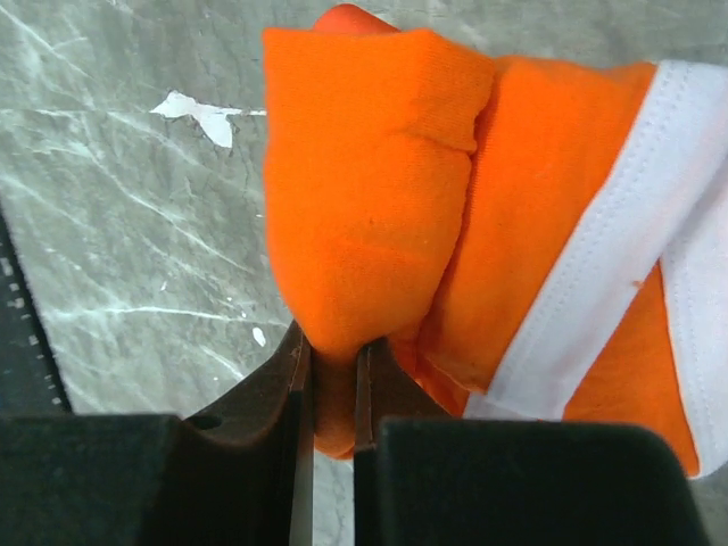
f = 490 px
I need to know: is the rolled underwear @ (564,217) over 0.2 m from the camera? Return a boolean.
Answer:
false
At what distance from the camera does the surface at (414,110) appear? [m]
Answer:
0.097 m
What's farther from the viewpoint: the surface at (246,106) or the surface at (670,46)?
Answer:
the surface at (246,106)
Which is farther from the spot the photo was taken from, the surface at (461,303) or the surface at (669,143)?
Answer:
the surface at (461,303)
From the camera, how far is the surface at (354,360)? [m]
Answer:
0.110 m
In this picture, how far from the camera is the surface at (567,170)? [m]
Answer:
0.102 m
